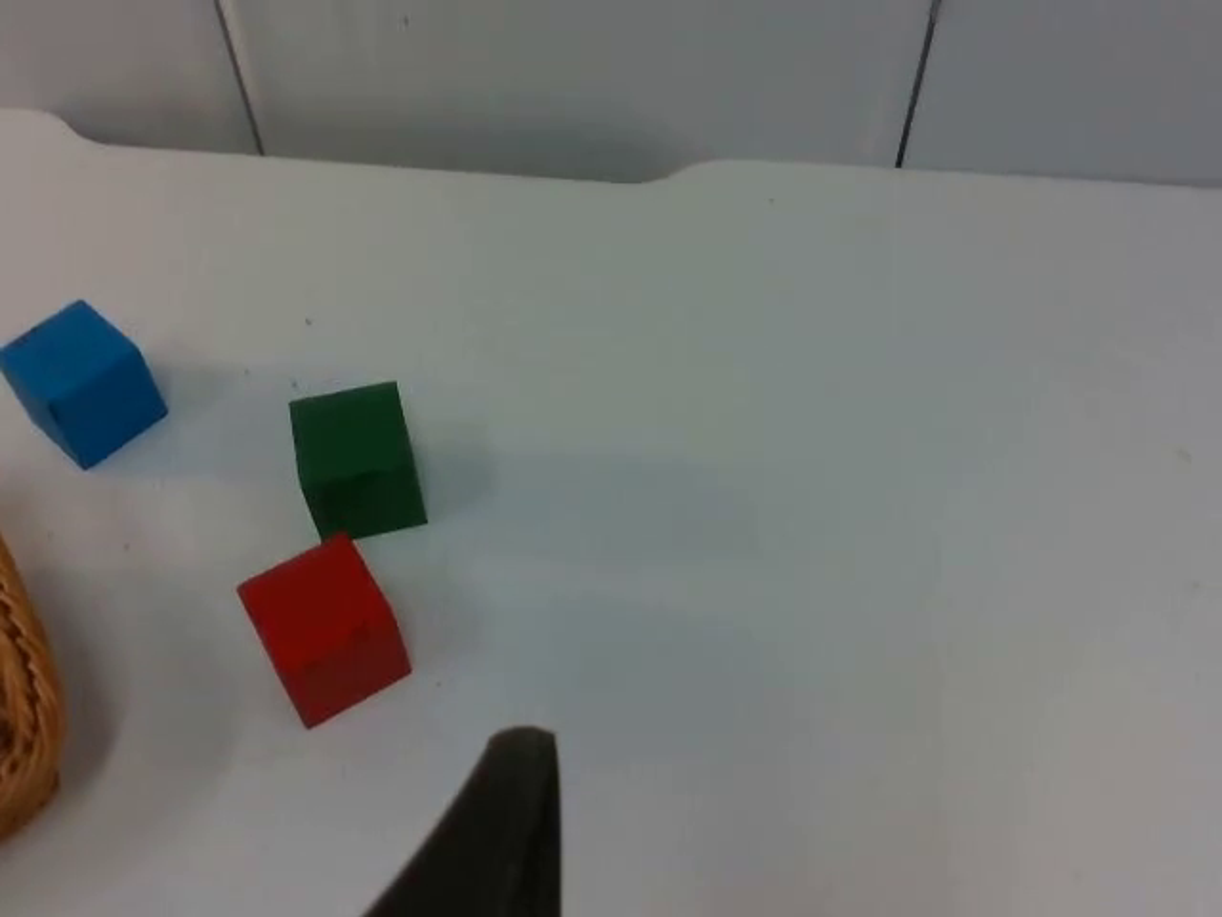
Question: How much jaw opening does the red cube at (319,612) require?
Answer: I'd put it at 1.9 inches.

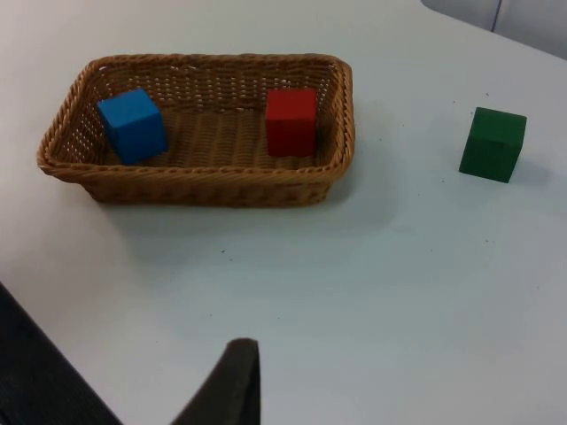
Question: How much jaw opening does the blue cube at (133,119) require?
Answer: I'd put it at 2.3 inches.

